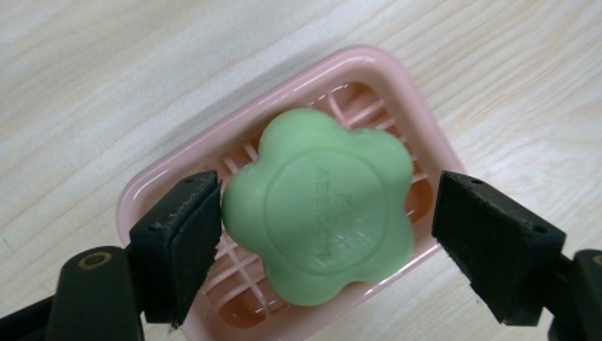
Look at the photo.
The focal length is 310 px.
The vector from the green flower-shaped soap bar located at (313, 205) to the pink soap dish located at (335, 87) has a length of 2.1 inches.
The green flower-shaped soap bar is roughly 2.2 inches across.
Looking through the camera, the green flower-shaped soap bar is about 3.7 inches away.
The image puts the pink soap dish at a depth of 4.8 inches.
